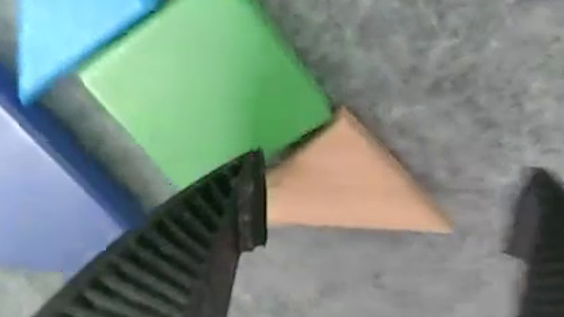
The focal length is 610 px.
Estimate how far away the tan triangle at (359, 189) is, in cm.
13.4
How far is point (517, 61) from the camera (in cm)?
12.5
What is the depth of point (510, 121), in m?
0.13
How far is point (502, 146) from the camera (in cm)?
13.2
